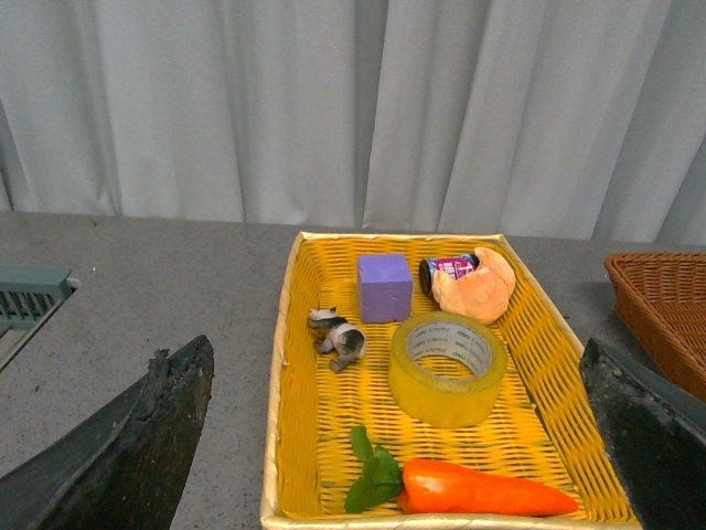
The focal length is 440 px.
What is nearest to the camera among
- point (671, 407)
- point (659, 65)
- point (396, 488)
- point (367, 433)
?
point (671, 407)

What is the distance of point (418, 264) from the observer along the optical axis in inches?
23.66

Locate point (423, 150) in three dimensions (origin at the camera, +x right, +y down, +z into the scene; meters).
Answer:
(0.107, -0.183, 0.666)

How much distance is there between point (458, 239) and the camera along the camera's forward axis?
0.599 meters

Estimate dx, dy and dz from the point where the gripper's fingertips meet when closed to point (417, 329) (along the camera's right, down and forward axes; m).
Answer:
(0.056, 0.040, 0.347)

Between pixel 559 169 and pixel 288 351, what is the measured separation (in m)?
0.522

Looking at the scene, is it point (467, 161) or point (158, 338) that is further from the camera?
point (467, 161)

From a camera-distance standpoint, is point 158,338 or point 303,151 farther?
point 303,151

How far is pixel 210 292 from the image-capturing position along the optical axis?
57.3 cm

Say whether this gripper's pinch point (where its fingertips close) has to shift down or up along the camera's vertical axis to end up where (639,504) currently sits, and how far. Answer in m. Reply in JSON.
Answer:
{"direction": "down", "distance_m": 0.025}

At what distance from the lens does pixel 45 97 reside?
62.6 centimetres

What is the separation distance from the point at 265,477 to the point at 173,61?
21.80 inches

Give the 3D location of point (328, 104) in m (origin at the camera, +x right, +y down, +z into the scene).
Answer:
(-0.034, -0.234, 0.615)

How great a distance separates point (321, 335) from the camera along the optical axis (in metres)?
0.482

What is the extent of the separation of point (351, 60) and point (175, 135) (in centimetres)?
28.0

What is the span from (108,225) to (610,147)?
0.796 metres

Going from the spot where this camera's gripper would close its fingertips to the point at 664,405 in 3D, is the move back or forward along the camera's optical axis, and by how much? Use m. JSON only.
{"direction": "back", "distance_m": 0.026}

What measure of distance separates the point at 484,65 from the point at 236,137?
14.39 inches

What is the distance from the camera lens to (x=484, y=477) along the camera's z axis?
1.090ft

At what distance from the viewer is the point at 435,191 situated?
707mm

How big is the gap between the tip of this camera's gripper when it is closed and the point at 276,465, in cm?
23.3

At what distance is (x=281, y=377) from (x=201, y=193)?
0.435 m

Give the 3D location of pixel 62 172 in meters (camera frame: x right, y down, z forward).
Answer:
(-0.459, -0.157, 0.691)

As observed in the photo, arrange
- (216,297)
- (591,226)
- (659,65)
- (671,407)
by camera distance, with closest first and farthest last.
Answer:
(671,407), (216,297), (659,65), (591,226)

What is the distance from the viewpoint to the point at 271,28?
58.0 centimetres

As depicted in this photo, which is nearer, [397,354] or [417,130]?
[397,354]

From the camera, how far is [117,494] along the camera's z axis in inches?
2.60
